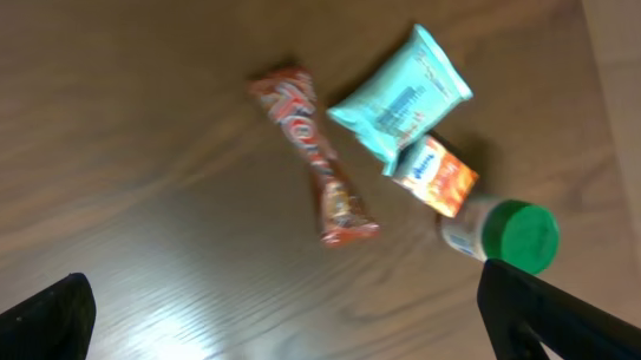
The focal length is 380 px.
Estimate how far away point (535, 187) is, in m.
0.446
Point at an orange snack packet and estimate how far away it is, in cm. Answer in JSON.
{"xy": [433, 174], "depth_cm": 36.8}
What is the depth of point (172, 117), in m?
0.333
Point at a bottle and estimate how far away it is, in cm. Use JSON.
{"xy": [501, 229], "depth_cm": 33.3}
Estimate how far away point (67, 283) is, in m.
0.086
